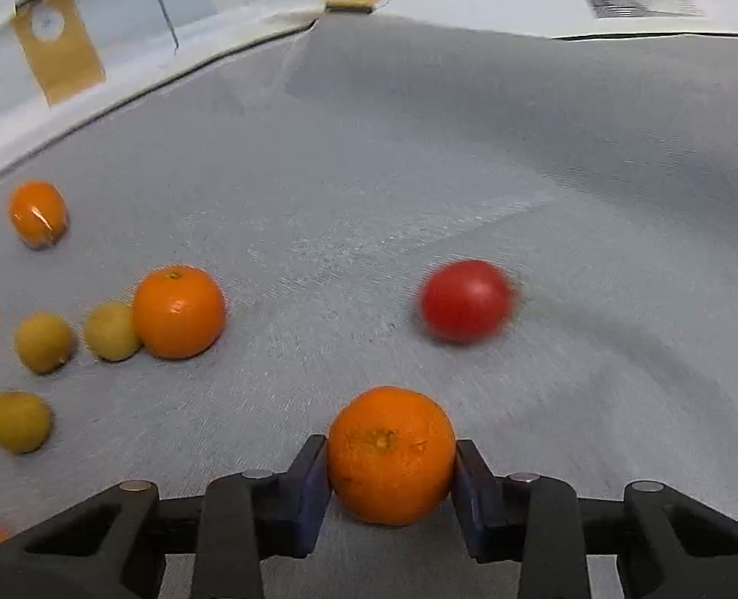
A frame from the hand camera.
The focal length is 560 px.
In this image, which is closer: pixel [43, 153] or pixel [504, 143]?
Pixel [504, 143]
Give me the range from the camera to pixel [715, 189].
0.205 m
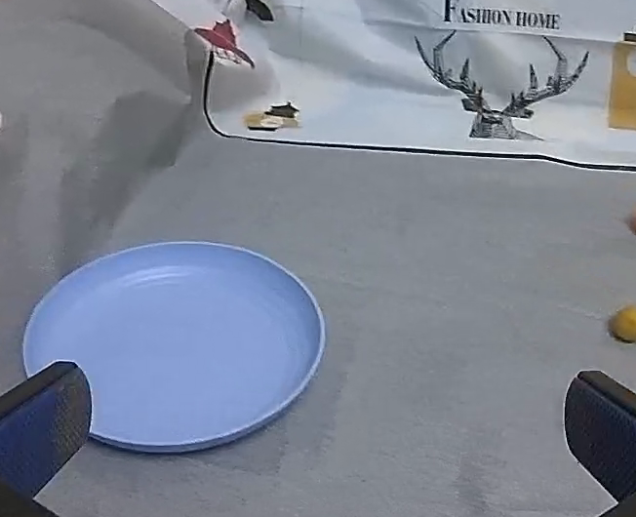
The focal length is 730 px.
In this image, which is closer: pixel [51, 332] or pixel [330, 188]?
Pixel [51, 332]
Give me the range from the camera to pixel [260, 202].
0.645 m
